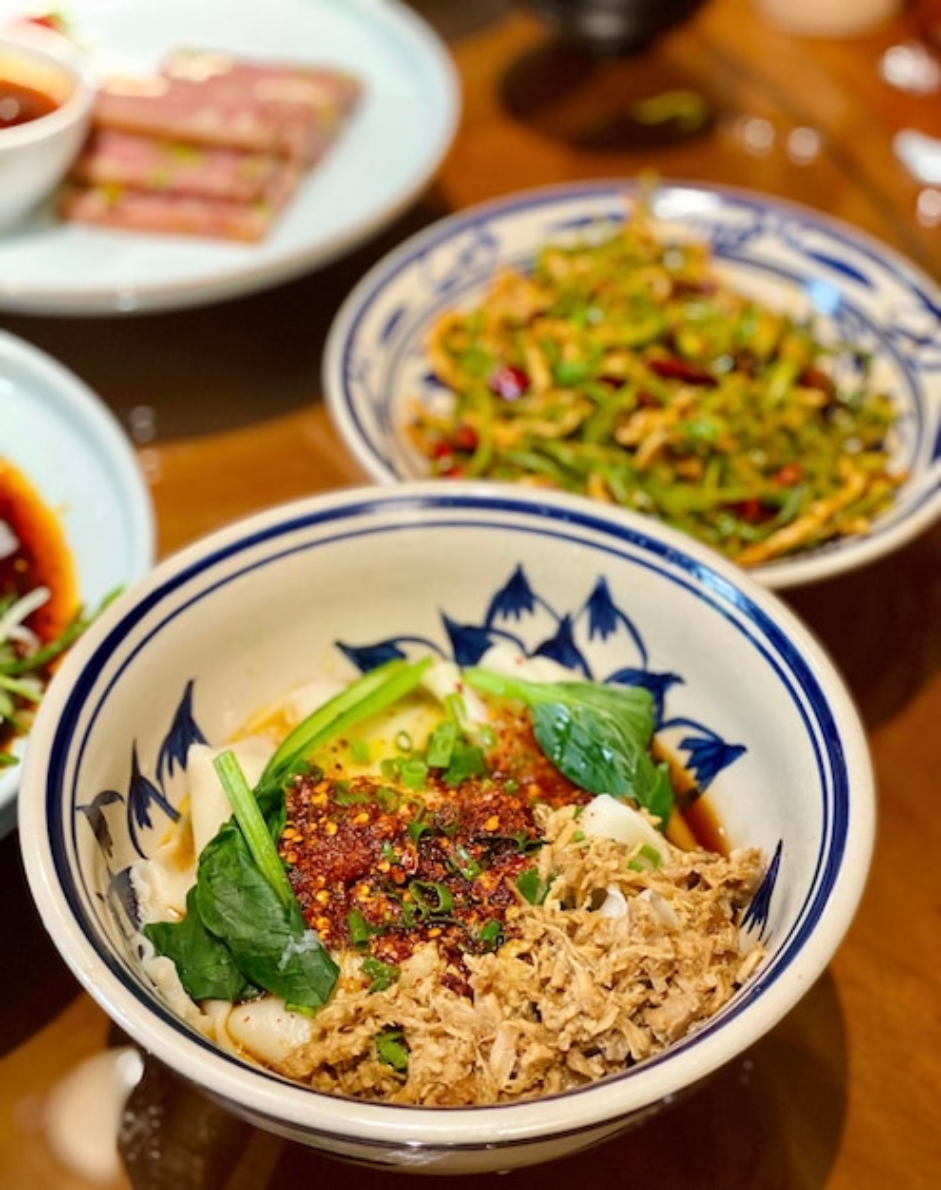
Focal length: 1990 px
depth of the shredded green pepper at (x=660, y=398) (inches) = 25.4
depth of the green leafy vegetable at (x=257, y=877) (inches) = 17.4
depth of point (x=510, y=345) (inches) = 26.8
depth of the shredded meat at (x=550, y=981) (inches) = 16.5
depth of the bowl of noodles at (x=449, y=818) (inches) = 18.0
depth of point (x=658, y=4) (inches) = 31.3
